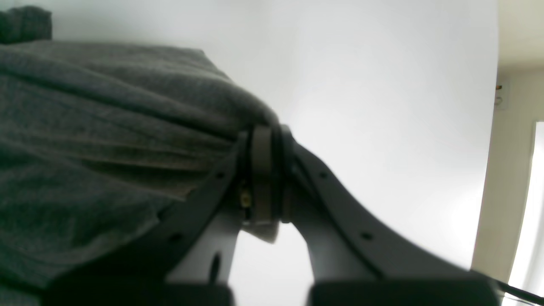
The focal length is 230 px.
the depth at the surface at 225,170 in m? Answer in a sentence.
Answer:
I'd estimate 0.088 m.
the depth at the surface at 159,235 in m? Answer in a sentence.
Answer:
I'd estimate 0.059 m.
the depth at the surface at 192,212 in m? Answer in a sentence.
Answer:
I'd estimate 0.068 m.
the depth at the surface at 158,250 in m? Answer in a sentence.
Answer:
I'd estimate 0.054 m.
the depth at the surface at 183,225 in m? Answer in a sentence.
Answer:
I'd estimate 0.062 m.
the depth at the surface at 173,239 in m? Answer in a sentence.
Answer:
I'd estimate 0.059 m.
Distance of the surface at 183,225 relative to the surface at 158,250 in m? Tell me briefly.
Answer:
About 0.010 m, straight-line.
